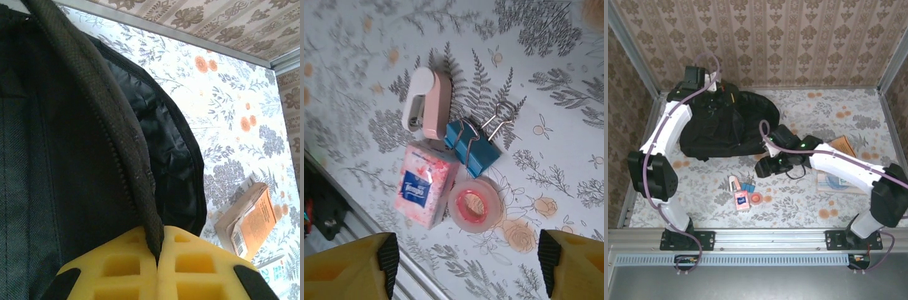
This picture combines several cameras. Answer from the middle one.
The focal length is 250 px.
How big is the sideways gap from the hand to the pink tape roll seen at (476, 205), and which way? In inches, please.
0.4 in to the right

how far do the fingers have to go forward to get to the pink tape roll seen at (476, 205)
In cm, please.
~12.6 cm

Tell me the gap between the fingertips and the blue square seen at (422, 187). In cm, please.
~14.7 cm

